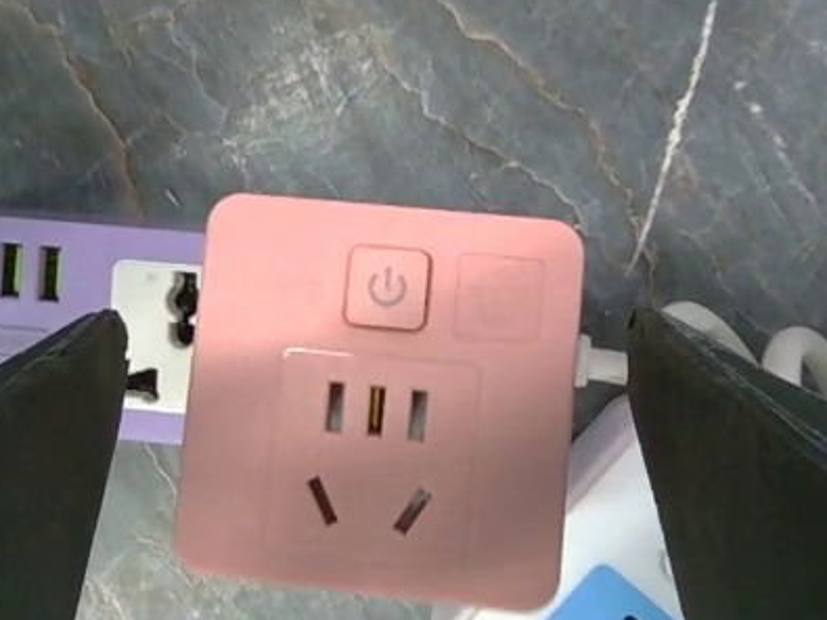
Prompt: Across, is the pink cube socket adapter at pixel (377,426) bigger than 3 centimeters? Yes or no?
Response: Yes

